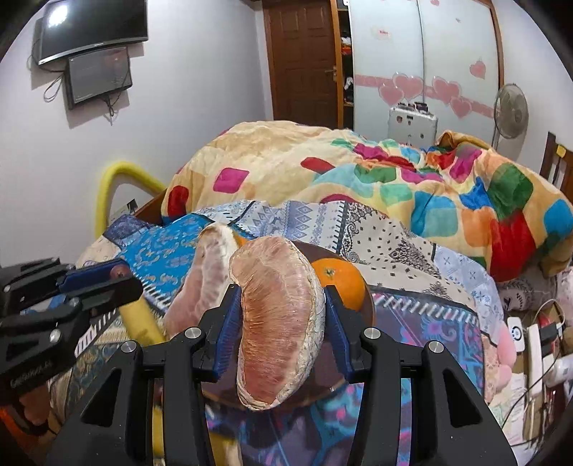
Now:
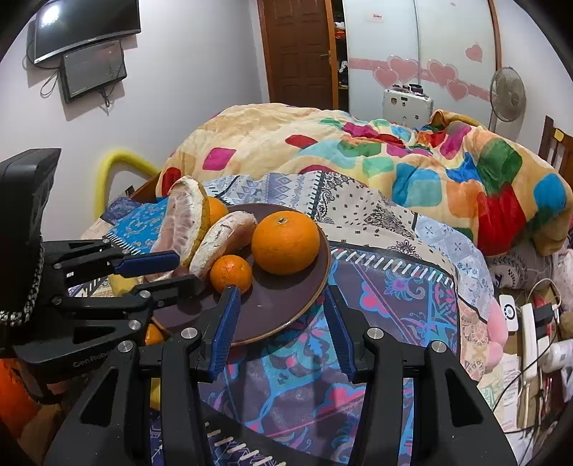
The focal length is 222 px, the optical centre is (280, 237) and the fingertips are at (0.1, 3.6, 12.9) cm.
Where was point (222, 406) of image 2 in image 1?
[273, 461]
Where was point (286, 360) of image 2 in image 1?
[336, 413]
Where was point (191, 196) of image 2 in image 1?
[224, 246]
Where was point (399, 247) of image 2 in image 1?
[433, 290]
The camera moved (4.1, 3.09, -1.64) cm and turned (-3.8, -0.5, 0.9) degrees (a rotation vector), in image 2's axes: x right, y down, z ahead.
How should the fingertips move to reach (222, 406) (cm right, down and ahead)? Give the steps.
Match in image 1: (273, 461)
Lens distortion: too large to triangulate
Estimated depth ≈ 12.3 cm
Right of the camera ≈ -4.2 cm
Down from the camera ≈ 12.2 cm
Offset = (right, down, depth) - fingertips = (-4.2, 12.2, 12.3) - (0.1, 3.6, 12.9) = (-4.3, 8.6, -0.6) cm
Between the fingers? no
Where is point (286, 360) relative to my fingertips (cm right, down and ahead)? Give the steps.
Match in image 1: (336, 413)
Lens distortion: too large to triangulate
Estimated depth ≈ 15.1 cm
Right of the camera ≈ 0.5 cm
Down from the camera ≈ 9.3 cm
Offset = (right, down, depth) - fingertips = (0.5, 9.3, 15.1) - (0.1, 3.6, 12.9) = (0.4, 5.7, 2.2) cm
Between the fingers? no
